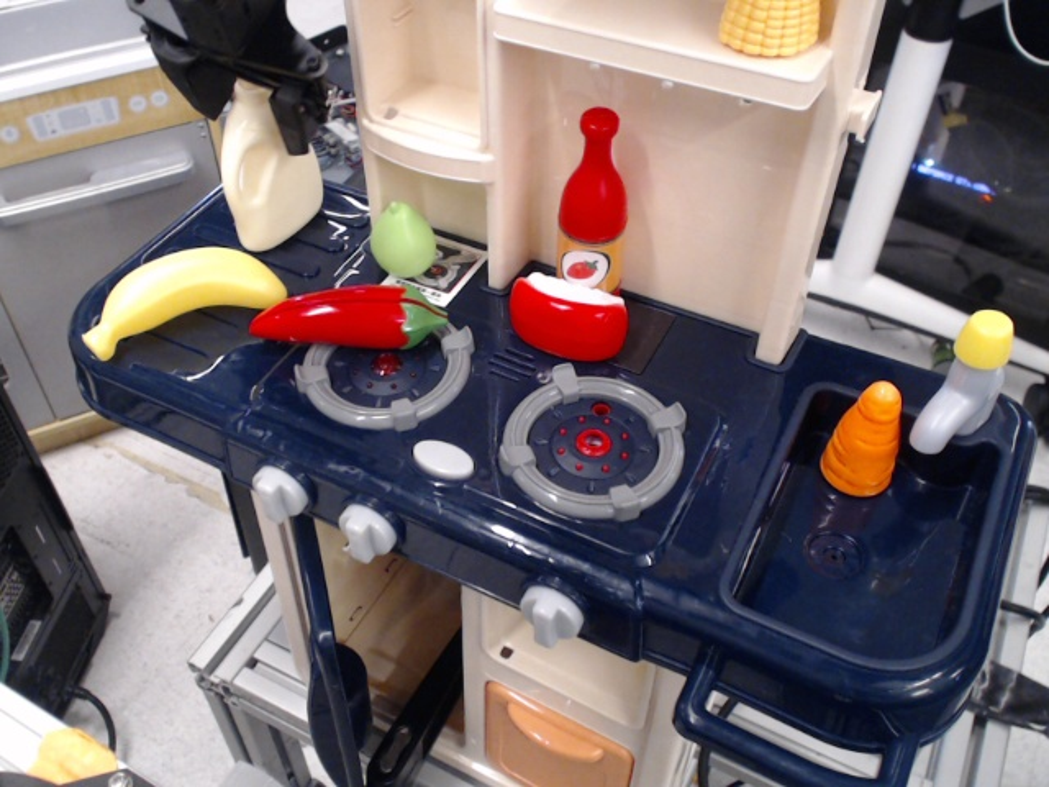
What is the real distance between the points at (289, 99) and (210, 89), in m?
0.073
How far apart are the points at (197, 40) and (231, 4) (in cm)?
3.3
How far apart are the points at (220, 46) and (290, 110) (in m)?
0.039
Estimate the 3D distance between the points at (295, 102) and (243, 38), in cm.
3.4
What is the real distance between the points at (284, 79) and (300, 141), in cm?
3.8
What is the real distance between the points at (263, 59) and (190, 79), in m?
0.061
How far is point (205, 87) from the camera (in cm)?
49.4
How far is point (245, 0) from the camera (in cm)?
42.5
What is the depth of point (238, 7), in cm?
42.2
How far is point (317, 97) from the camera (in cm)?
45.4
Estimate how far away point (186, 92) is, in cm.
48.9
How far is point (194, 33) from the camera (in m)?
0.436
